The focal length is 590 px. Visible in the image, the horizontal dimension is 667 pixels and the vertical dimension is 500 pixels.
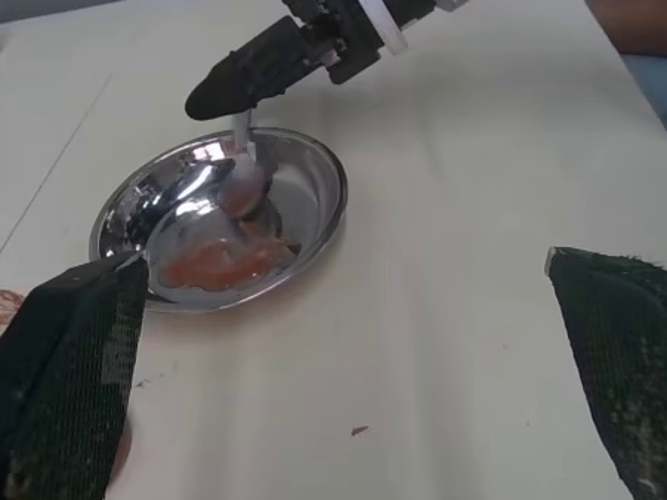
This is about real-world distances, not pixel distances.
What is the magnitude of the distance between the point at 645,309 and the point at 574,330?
0.065 ft

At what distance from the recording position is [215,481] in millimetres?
227

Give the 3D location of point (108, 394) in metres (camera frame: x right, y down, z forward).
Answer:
(-0.031, 0.020, 0.080)

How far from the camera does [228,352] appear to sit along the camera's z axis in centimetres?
26.7

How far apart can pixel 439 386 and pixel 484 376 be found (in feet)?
0.059

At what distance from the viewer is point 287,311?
0.908 ft

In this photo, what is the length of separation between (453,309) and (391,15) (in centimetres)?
14.3

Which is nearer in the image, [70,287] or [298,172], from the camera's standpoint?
[70,287]

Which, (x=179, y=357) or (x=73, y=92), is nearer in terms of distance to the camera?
(x=179, y=357)

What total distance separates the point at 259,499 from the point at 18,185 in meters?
0.297

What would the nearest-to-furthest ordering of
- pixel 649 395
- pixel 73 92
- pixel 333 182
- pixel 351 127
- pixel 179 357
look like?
1. pixel 649 395
2. pixel 179 357
3. pixel 333 182
4. pixel 351 127
5. pixel 73 92

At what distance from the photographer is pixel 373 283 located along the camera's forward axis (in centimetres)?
28.0

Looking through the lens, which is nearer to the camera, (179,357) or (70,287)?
(70,287)

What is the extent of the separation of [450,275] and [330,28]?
13.9cm

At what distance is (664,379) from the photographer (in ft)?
0.241

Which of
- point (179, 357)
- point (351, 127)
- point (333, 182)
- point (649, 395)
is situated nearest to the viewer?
point (649, 395)

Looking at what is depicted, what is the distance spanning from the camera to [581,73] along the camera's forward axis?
37.3cm

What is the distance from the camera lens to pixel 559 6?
0.435 meters

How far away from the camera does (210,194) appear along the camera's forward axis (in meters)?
0.336

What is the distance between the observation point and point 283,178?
0.333 metres

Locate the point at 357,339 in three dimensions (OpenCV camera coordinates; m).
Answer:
(0.010, 0.039, 0.260)

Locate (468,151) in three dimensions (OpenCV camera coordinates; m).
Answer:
(0.076, -0.056, 0.333)

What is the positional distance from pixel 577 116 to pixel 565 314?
280mm
